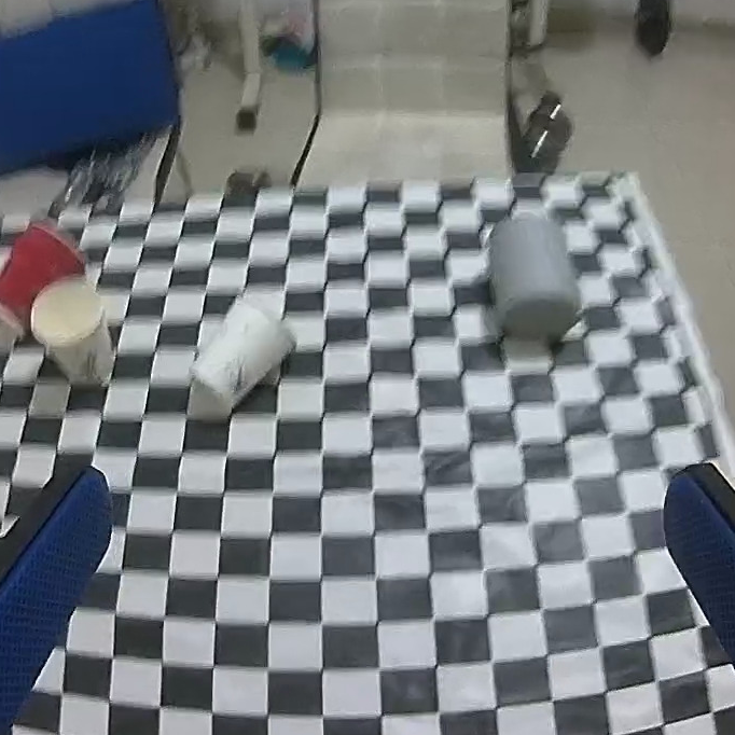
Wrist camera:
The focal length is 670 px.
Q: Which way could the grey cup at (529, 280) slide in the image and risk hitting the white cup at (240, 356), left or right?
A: left
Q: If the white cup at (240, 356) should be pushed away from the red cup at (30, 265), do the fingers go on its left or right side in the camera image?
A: left
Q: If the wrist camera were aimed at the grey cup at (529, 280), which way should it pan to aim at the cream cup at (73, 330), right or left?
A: left
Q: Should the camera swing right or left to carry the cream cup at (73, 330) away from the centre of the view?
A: right
